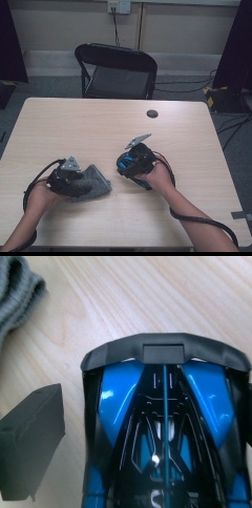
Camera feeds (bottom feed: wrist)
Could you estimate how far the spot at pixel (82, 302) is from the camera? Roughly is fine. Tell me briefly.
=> Close to 15 centimetres.
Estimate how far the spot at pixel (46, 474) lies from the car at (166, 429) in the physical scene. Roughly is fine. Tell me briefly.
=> Around 7 centimetres.
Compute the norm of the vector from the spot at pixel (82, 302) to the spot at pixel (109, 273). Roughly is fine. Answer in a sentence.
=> I'd say 3 centimetres.
